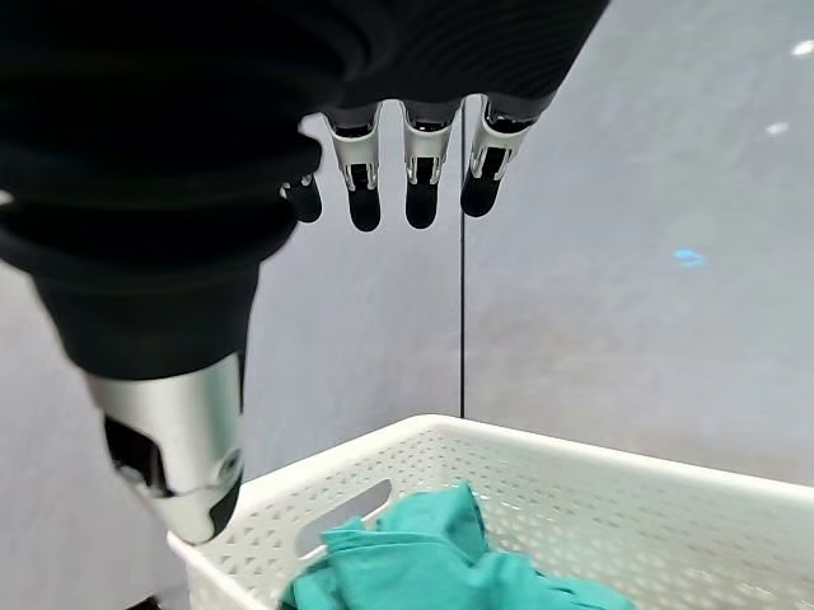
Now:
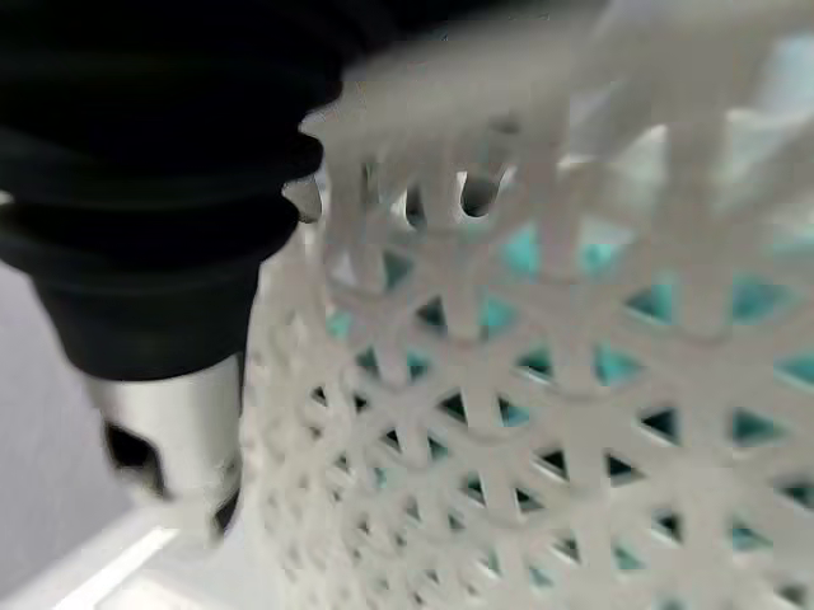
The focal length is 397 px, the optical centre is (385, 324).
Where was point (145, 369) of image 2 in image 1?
on the gripper
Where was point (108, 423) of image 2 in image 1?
on the gripper
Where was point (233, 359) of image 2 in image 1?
on the gripper
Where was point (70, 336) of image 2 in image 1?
on the gripper
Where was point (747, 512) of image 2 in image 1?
out of view
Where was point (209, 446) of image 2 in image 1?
on the gripper
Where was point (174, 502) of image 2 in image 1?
on the gripper
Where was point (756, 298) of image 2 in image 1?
out of view
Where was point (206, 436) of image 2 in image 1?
on the gripper
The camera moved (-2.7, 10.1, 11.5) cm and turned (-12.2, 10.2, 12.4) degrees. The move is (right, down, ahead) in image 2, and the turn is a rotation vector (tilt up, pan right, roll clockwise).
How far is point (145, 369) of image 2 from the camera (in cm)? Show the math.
In image 1: it moves with the camera, so can't triangulate
Depth by eye ≈ 6.7 cm
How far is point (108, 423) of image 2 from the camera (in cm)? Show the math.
In image 1: it moves with the camera, so can't triangulate
Depth by eye ≈ 7.8 cm
